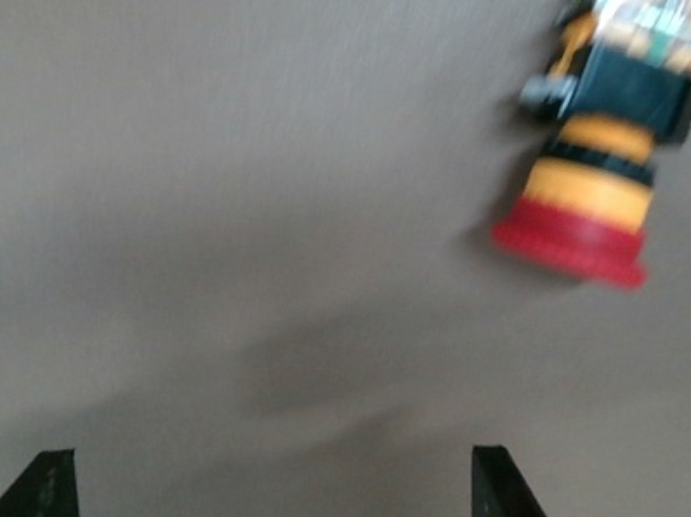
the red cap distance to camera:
15 cm
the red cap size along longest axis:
3 cm
